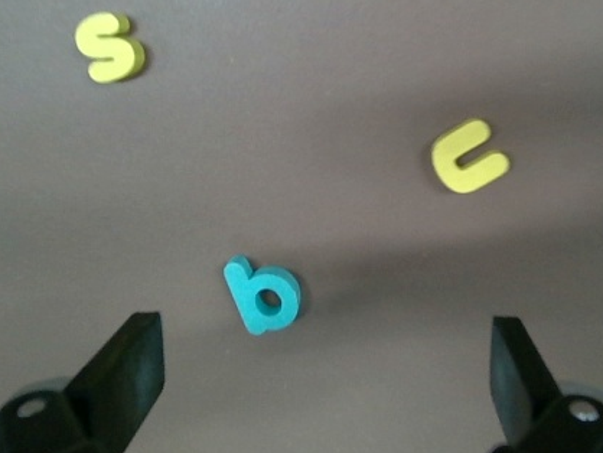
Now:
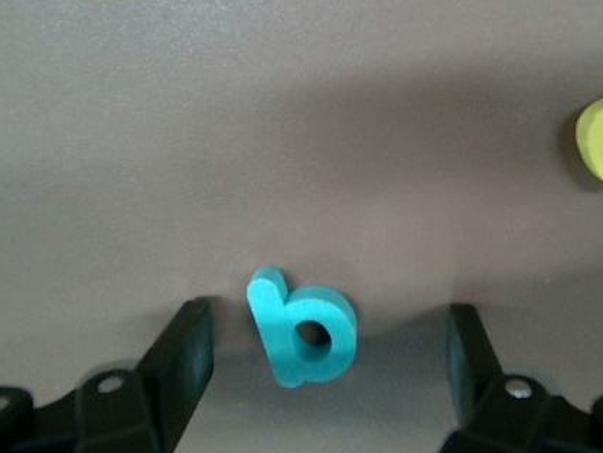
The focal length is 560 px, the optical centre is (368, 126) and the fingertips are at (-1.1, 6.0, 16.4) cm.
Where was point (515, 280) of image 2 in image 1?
[403, 255]
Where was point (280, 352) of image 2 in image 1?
[248, 312]
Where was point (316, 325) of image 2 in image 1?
[271, 291]
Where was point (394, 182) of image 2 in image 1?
[317, 194]
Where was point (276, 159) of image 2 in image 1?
[238, 184]
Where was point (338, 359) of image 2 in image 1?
[287, 313]
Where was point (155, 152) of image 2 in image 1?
[157, 184]
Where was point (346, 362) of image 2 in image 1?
[293, 315]
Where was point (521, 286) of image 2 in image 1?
[408, 259]
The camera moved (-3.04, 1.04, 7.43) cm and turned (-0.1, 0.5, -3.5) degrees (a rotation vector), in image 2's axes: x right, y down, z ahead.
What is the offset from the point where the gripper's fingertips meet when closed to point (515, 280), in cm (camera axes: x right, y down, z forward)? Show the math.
Match in image 1: (403, 255)
Lens distortion: small
Corrected for the turn = (403, 255) rotated by (0.1, -0.5, 3.5) degrees = (390, 256)
Parallax in x = 390 - 515 = -125 px
Pixels from centre = 390 - 368 = 22 px
Depth = (focal length * move right - pixels from centre * move ahead) / parallax = (560 * (-3.04) - 22 * 7.43) / (-125) = (-1702.4 - 163.46) / (-125) = -1865.86 / (-125) = 14.9 cm
Right of the camera = (x - centre x) * depth / focal length = (515 - 368) * 14.9 / 560 = 3.9 cm
Down from the camera = (y - centre y) * depth / focal length = (280 - 126) * 14.9 / 560 = 4.1 cm
From the fingertips = (right, down, depth) - fingertips = (3.9, 4.1, 14.9) - (-1.1, 6.0, 16.4) = (5.0, -1.9, -1.5) cm
Is that point where the fingertips would close? no
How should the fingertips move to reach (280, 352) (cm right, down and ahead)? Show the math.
Match in image 1: (248, 312)
Lens distortion: small
Corrected for the turn = (248, 312) rotated by (0.1, -0.5, 3.5) degrees = (232, 303)
Parallax in y = 303 - 352 = -49 px
Pixels from centre = 303 - 126 = 177 px
Depth = (focal length * move down - pixels from centre * move ahead) / parallax = (560 * 1.04 - 177 * 7.43) / (-49) = (582.4 - 1315.11) / (-49) = -732.71 / (-49) = 15.0 cm
Right of the camera = (x - centre x) * depth / focal length = (280 - 368) * 15.0 / 560 = -2.4 cm
Down from the camera = (y - centre y) * depth / focal length = (352 - 126) * 15.0 / 560 = 6.1 cm
From the fingertips = (right, down, depth) - fingertips = (-2.4, 6.1, 15.0) - (-1.1, 6.0, 16.4) = (-1.3, 0.1, -1.4) cm
Is that point where the fingertips would close? yes
